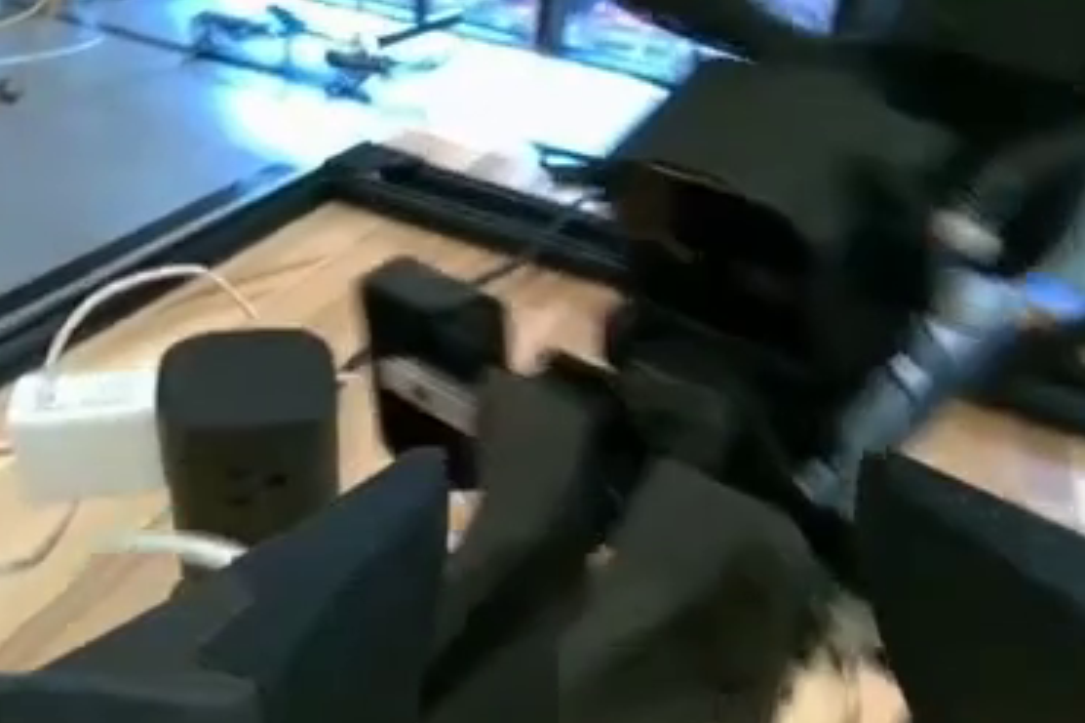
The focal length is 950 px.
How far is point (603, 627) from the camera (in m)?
0.171
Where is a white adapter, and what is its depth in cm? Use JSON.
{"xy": [80, 417], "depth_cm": 31.5}
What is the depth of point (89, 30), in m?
3.573
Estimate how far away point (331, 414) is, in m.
0.324
